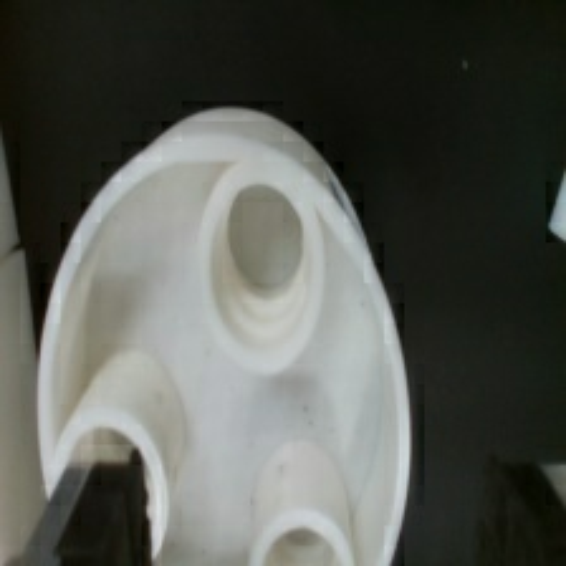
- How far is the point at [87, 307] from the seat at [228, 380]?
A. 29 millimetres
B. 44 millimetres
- B
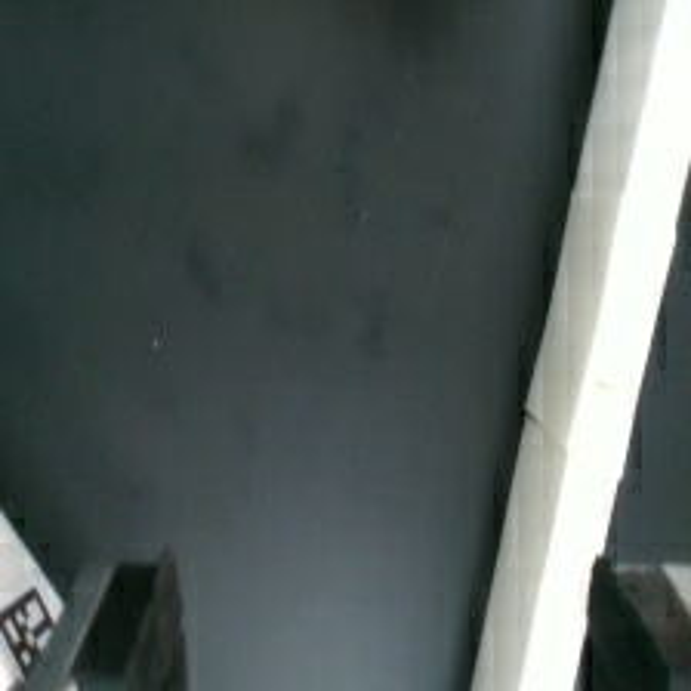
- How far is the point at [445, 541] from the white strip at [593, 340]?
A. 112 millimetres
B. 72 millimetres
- B
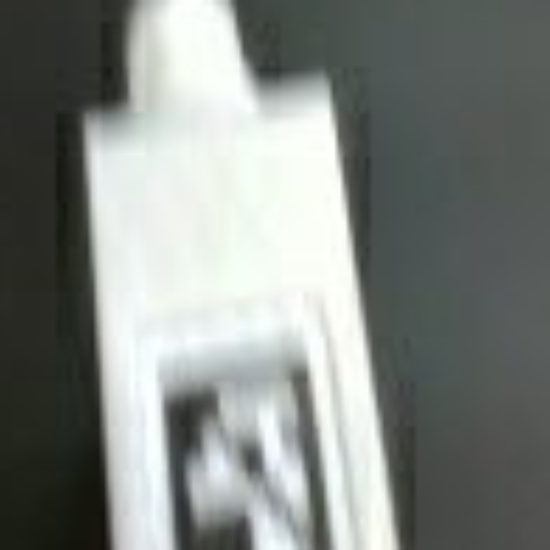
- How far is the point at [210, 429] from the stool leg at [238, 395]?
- 4 millimetres
